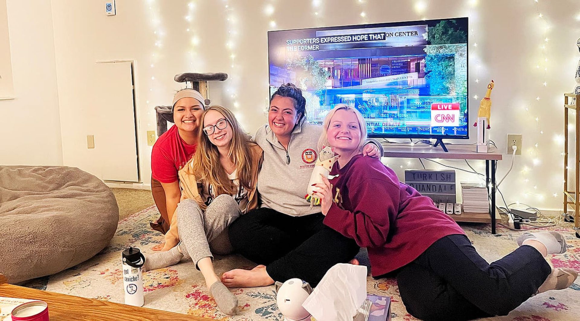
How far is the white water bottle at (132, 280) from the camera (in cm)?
192.8
